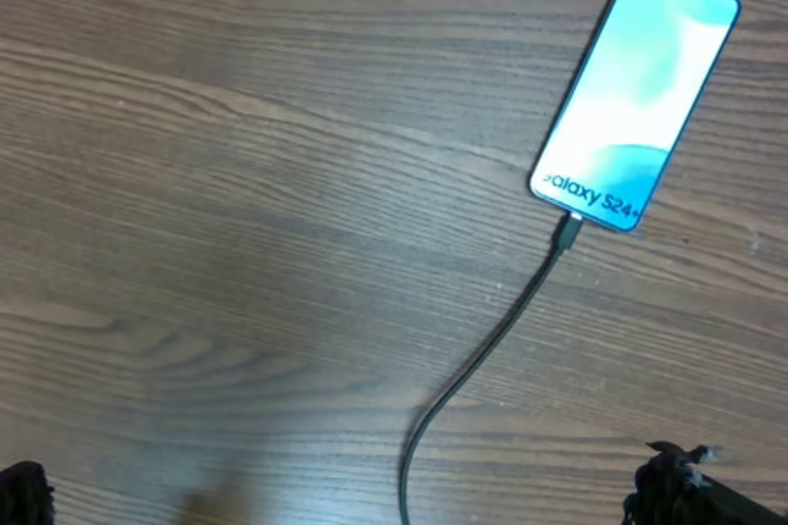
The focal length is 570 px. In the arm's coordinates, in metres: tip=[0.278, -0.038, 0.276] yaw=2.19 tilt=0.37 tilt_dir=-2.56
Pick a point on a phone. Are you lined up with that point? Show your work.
Phone: at (666, 28)
Going straight down, the gripper lands at: (318, 304)
Gap right in the picture ≈ 0.213 m
Gap up in the picture ≈ 0.176 m
Picture right, in the arm's axes = (cos(yaw), sin(yaw)) = (cos(2.19), sin(2.19)) = (-0.580, 0.814)
Picture up, in the arm's axes = (-sin(yaw), cos(yaw)) = (-0.814, -0.580)
Move = gap right × picture right + gap up × picture up = 0.213 × (-0.580, 0.814) + 0.176 × (-0.814, -0.580) = (-0.267, 0.071) m
Goal = tip + move = (0.278, -0.038) + (-0.267, 0.071) = (0.011, 0.033) m
Distance to move = √((-0.267)² + 0.071²) = 0.276 m
Lined up (within 0.02 m)? 0.276 ≥ 0.02, so no
